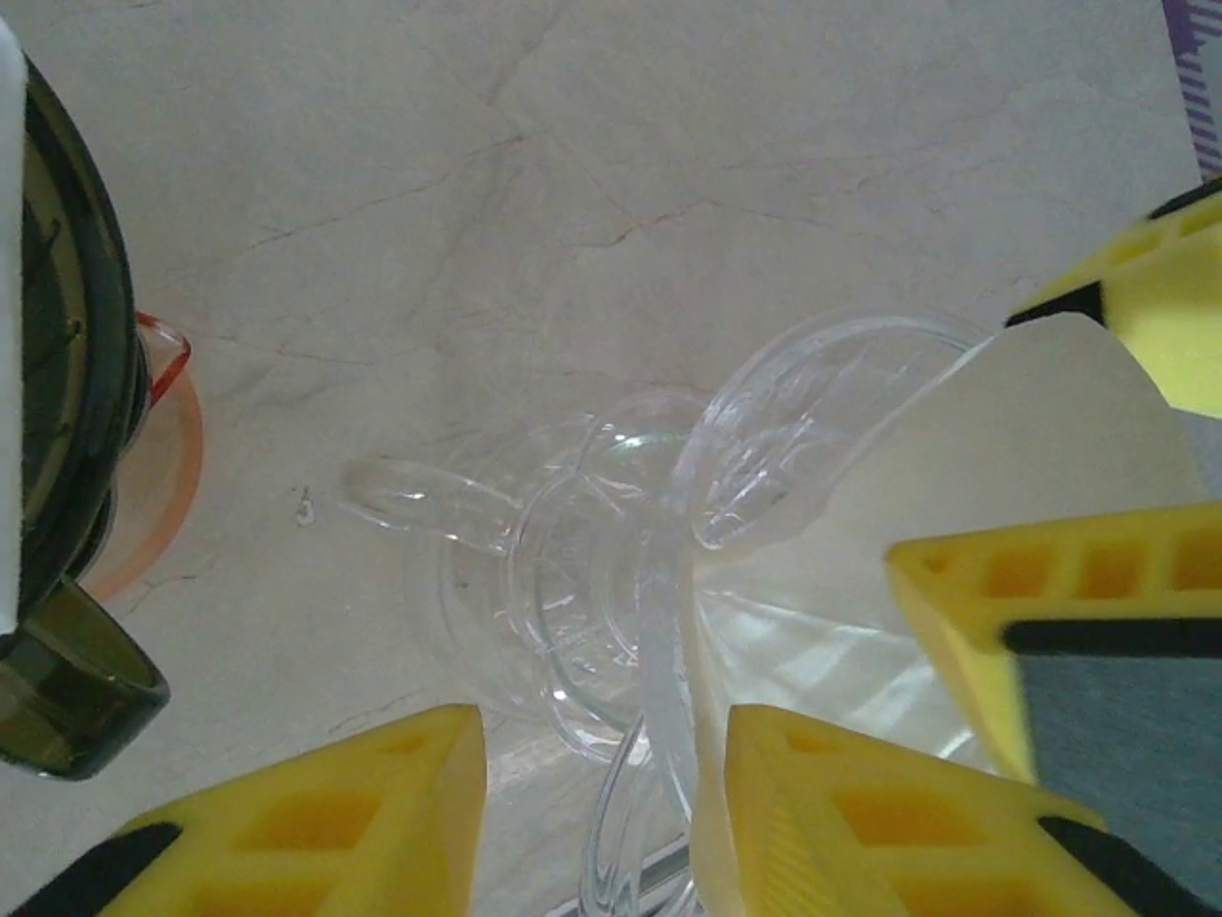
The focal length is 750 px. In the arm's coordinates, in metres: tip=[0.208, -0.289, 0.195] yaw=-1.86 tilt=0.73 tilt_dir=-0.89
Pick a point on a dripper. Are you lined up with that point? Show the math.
Dripper: pixel (573, 574)
Going straight down, the gripper lands at: (361, 626)
Error right in the picture: about 0.076 m
Error up in the picture: about 0.016 m
Picture right, in the arm's axes = (cos(yaw), sin(yaw)) = (cos(-1.86), sin(-1.86)) = (-0.285, -0.958)
Picture up, in the arm's axes = (-sin(yaw), cos(yaw)) = (0.958, -0.285)
Move = error right * picture right + error up * picture up = 0.076 * (-0.285, -0.958) + 0.016 * (0.958, -0.285) = (-0.006, -0.077) m
Target = tip + move = (0.208, -0.289) + (-0.006, -0.077) = (0.202, -0.366) m
Length of the move = sqrt((-0.006)^2 + (-0.077)^2) = 0.077 m
Lined up (within 0.02 m)? 0.077 >= 0.02, so no
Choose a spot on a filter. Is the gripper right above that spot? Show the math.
Filter: pixel (1070, 440)
Going straight down, the gripper lands at: (361, 626)
Error right in the picture: about 0.080 m
Error up in the picture: about 0.042 m
Picture right, in the arm's axes = (cos(yaw), sin(yaw)) = (cos(-1.86), sin(-1.86)) = (-0.285, -0.958)
Picture up, in the arm's axes = (-sin(yaw), cos(yaw)) = (0.958, -0.285)
Move = error right * picture right + error up * picture up = 0.080 * (-0.285, -0.958) + 0.042 * (0.958, -0.285) = (0.017, -0.089) m
Target = tip + move = (0.208, -0.289) + (0.017, -0.089) = (0.225, -0.378) m
Length of the move = sqrt(0.017^2 + (-0.089)^2) = 0.091 m
Lined up (within 0.02 m)? 0.091 >= 0.02, so no
